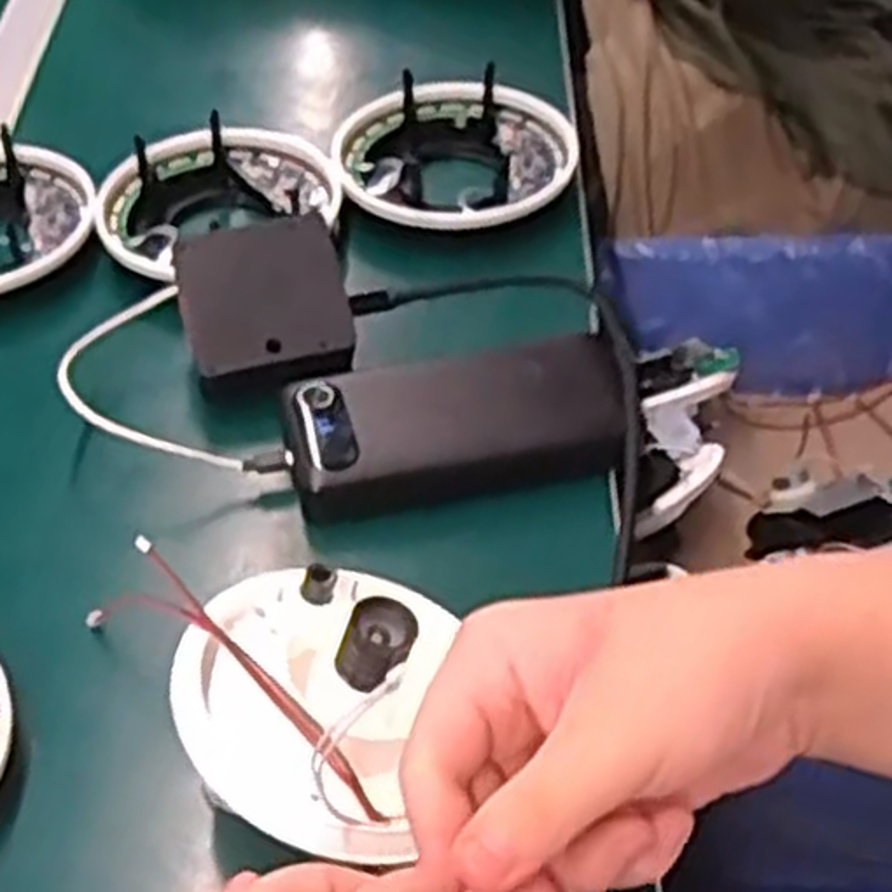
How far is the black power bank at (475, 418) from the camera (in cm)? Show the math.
Opposite edges: (290, 457), (621, 398)
Physical span ≈ 15.4 cm
Span in pixels = √((621 − 290)² + (457 − 398)²) = 336 px
Focal length ≈ 1230 px
Depth = focal length × physical span ÷ span in pixels = 1230 × 15.4 ÷ 336 = 56.4 cm
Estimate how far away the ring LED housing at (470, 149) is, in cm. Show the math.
Opposite edges: (330, 157), (578, 143)
Physical span ≈ 14.0 cm
Span in pixels = √((578 − 330)² + (157 − 143)²) = 248 px
Depth = focal length × physical span ÷ span in pixels = 1230 × 14.0 ÷ 248 = 69.4 cm
